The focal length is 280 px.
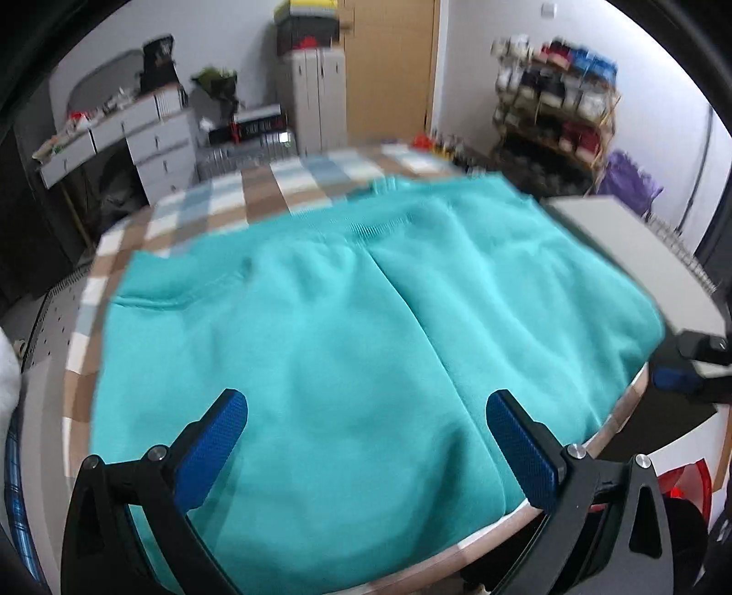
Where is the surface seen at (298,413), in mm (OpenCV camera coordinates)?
(-32, 50, 130)

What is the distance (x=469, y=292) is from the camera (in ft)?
0.579

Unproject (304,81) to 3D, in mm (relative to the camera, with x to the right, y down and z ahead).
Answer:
(-300, -1189, 1062)

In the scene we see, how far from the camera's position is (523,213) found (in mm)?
249

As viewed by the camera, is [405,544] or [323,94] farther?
[323,94]

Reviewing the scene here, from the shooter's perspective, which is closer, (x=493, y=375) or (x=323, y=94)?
(x=493, y=375)

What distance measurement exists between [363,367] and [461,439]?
63 millimetres

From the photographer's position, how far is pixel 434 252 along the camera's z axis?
199 millimetres

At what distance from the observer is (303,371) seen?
145 mm

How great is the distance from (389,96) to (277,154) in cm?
120.7

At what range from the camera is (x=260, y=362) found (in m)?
0.146

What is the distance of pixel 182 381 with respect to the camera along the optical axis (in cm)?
14.3

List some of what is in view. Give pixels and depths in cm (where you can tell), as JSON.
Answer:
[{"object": "wooden door", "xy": [389, 69]}, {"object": "checked cloth", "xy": [256, 192], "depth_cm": 38.2}, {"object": "shoe rack", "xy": [553, 105]}]

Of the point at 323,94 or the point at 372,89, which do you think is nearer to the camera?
the point at 323,94

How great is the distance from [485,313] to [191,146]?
1681 mm

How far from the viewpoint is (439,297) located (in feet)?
0.557

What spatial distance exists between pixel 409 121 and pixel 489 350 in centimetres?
238.4

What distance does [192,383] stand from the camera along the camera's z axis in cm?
14.2
